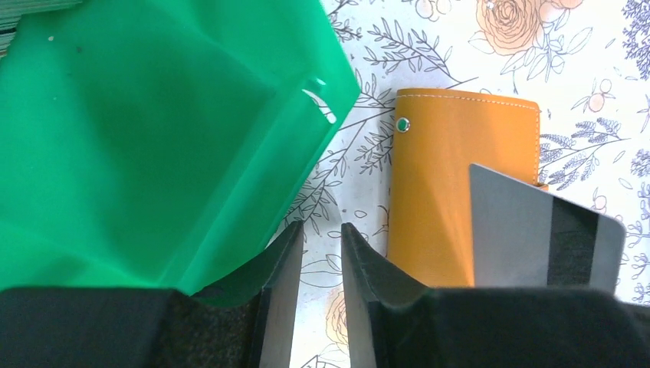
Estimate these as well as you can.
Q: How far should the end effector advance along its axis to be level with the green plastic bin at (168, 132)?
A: 0.020 m
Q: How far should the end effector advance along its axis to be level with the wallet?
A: 0.033 m
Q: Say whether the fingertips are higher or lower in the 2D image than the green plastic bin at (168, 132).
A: Lower
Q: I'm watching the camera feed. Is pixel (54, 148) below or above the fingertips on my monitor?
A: Above
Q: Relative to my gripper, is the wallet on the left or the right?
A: Right
